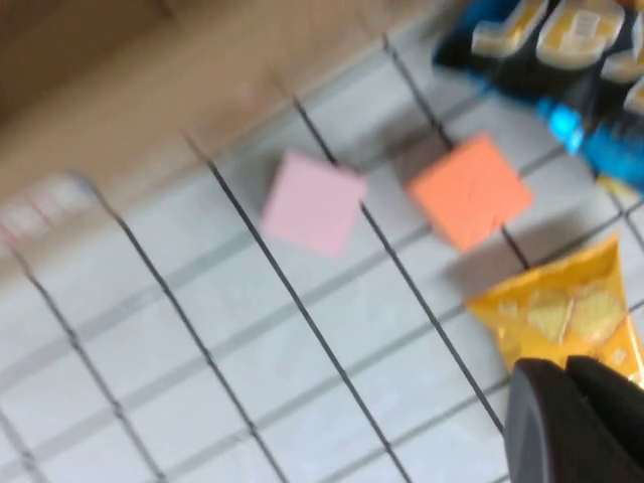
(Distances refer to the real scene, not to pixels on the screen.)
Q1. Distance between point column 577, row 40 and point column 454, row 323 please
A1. around 12.7 centimeters

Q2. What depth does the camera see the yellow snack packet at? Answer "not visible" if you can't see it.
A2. around 26.0 centimeters

